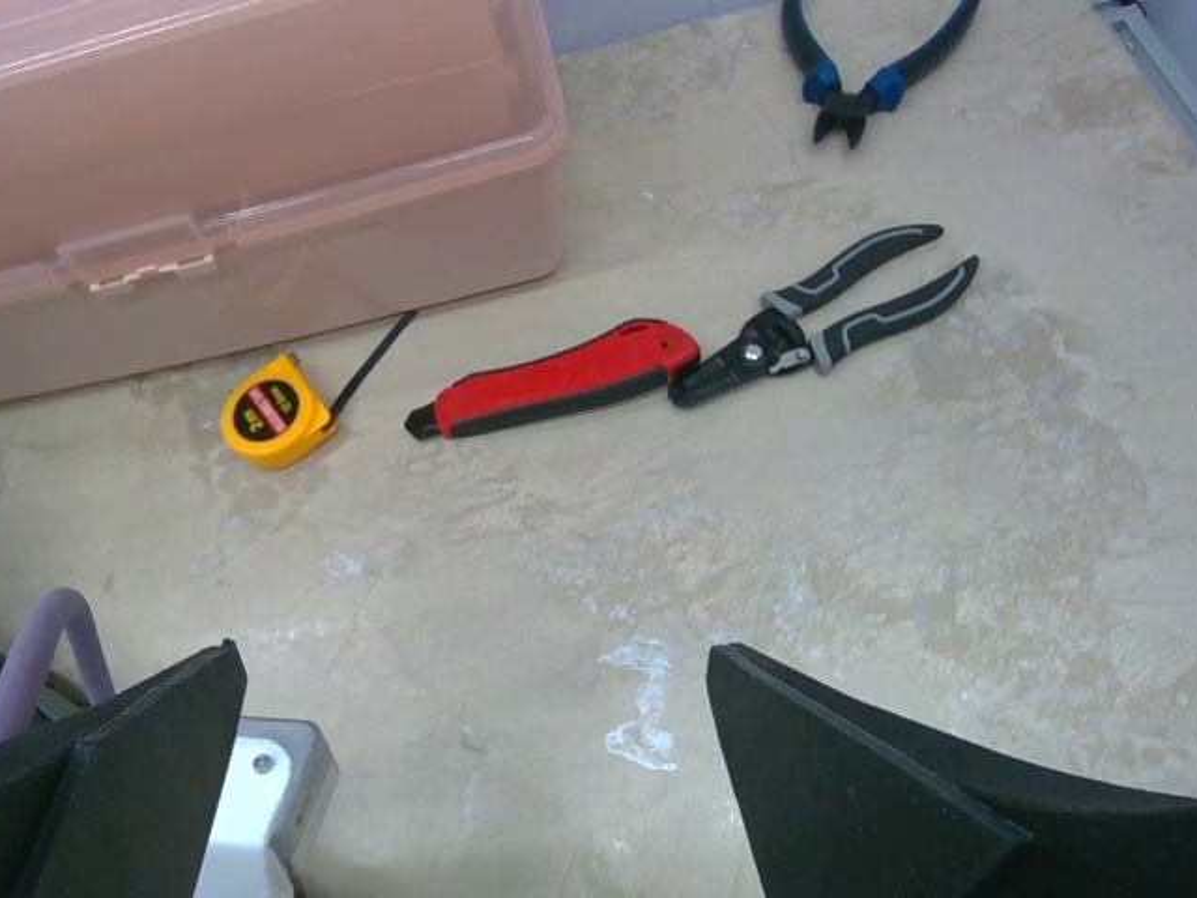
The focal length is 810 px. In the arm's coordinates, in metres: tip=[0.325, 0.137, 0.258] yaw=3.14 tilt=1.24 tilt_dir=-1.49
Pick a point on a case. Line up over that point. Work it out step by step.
Case: pixel (40, 195)
Going straight down, the gripper lands at: (606, 800)
Offset right in the picture ~ -0.223 m
Offset up in the picture ~ 0.249 m
Picture right, in the arm's axes = (cos(yaw), sin(yaw)) = (cos(3.14), sin(3.14)) = (-1.000, 0.002)
Picture up, in the arm's axes = (-sin(yaw), cos(yaw)) = (-0.002, -1.000)
Move = offset right * picture right + offset up * picture up = -0.223 * (-1.000, 0.002) + 0.249 * (-0.002, -1.000) = (0.223, -0.249) m
Target = tip + move = (0.325, 0.137) + (0.223, -0.249) = (0.548, -0.112) m
Length of the move = sqrt(0.223**2 + (-0.249)**2) = 0.334 m
Lined up already (within 0.02 m)? 0.334 >= 0.02, so no
